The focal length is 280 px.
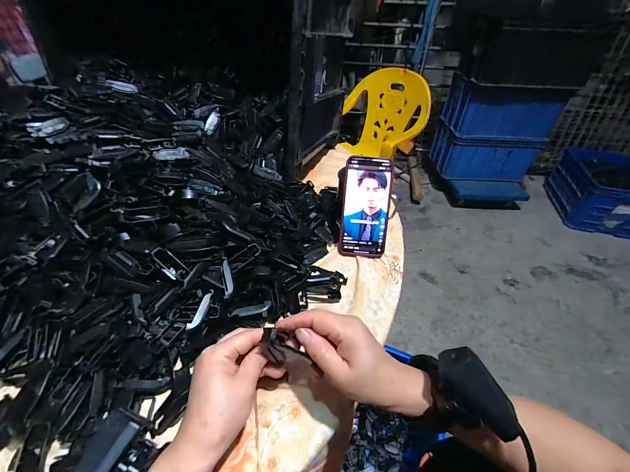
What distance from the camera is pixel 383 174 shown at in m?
0.46

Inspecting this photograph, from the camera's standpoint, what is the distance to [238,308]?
35.8 cm

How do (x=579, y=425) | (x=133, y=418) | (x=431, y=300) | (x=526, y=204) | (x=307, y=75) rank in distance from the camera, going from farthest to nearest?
(x=526, y=204) → (x=431, y=300) → (x=307, y=75) → (x=579, y=425) → (x=133, y=418)

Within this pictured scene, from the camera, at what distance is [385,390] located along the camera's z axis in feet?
0.78

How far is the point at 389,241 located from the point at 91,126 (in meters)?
0.52

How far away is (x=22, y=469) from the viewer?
247 mm

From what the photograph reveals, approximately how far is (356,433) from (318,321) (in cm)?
90.3

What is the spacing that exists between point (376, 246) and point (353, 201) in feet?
0.28

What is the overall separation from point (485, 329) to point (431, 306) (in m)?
0.26

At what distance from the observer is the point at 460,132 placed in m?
1.86

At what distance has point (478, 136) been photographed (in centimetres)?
183.2

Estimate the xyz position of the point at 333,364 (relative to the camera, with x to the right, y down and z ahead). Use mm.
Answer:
(16, 111, 246)

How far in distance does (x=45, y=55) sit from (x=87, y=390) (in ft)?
2.35

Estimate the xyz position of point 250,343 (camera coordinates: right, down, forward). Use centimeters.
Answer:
(-6.1, 10.3, 27.2)

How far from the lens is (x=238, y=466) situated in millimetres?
266

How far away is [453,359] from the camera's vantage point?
0.23 meters

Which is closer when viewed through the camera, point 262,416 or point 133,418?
point 133,418

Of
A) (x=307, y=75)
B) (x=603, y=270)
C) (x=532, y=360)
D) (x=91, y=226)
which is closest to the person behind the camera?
(x=91, y=226)

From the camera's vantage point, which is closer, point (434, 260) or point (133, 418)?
point (133, 418)

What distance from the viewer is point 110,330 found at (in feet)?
1.02

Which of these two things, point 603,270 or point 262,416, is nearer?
point 262,416

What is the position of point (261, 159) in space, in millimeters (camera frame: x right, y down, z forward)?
(-95, -137, 506)

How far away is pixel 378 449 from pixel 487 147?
1.88 metres
